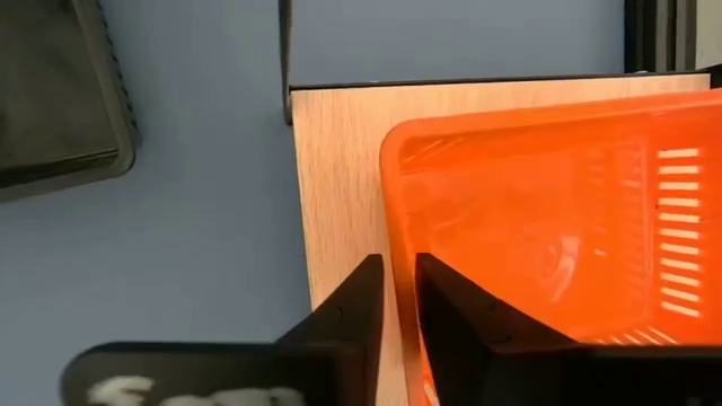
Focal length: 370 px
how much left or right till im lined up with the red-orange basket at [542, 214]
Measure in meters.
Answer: 0.071 m right.
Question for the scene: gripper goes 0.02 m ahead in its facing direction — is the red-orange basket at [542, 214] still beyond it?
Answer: Yes.
